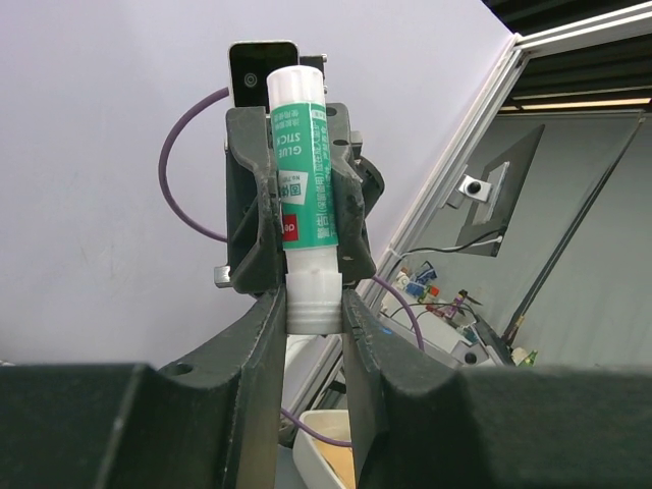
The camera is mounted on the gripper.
What is the true 3D distance from point (416, 372) to point (551, 315) (centimeters)? A rough figure will do. -> ~308 cm.
Between point (602, 158) and point (416, 372), which is at greater depth? -> Point (602, 158).
How far is point (468, 138) from where the picture was taken (centimeters)? A rough figure will do. -> ~78 cm.
